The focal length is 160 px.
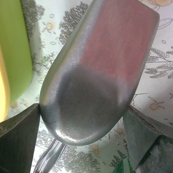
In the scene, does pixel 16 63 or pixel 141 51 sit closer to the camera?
pixel 141 51

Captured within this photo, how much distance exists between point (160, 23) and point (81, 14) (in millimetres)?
91

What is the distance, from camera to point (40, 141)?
0.912ft

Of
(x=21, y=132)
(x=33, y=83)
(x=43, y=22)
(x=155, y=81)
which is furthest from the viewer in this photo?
(x=33, y=83)

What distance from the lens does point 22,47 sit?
202mm

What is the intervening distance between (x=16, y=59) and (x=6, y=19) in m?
0.04

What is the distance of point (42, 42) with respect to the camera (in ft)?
0.73

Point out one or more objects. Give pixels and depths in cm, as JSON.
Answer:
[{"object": "scoop", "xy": [98, 72], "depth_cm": 11.6}]

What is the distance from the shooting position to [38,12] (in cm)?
21.2

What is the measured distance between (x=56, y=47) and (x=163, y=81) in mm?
142

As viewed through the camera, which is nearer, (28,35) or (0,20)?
(0,20)

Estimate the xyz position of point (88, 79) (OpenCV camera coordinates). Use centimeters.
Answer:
(0.1, -0.5, 11.5)

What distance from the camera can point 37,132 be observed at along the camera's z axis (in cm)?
12.9

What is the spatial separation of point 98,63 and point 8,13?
0.13m

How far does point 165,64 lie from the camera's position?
171 millimetres

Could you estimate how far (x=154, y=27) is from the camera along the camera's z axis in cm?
12.4

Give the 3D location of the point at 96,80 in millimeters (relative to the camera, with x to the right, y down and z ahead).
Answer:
(8, -4, 116)

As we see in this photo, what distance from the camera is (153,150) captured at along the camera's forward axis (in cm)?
8.1
